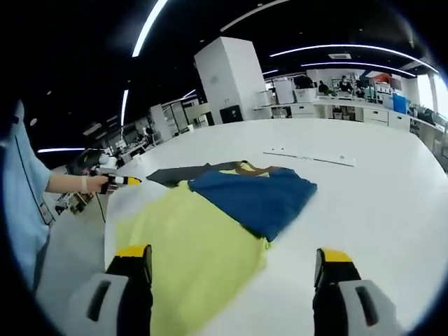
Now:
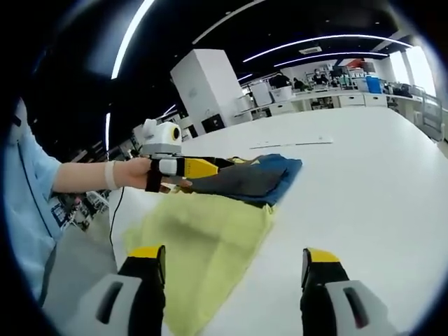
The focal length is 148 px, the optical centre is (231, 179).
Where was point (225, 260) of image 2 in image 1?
[206, 291]
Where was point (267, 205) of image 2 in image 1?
[264, 239]
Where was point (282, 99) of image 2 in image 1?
[305, 101]
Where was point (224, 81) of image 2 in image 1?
[248, 73]
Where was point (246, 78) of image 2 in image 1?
[271, 73]
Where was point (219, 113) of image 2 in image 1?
[239, 105]
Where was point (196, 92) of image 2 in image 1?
[218, 80]
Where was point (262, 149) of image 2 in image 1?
[276, 157]
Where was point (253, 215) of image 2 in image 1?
[248, 246]
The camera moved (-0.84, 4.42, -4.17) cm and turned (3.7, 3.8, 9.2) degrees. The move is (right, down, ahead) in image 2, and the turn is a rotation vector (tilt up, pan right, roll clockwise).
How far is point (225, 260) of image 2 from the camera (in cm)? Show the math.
Same point in image 1: (206, 291)
Lens distortion: too large to triangulate
Depth ~ 17.4 cm
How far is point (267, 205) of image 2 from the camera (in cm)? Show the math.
Same point in image 1: (264, 239)
Lens distortion: too large to triangulate
Depth ~ 22.7 cm
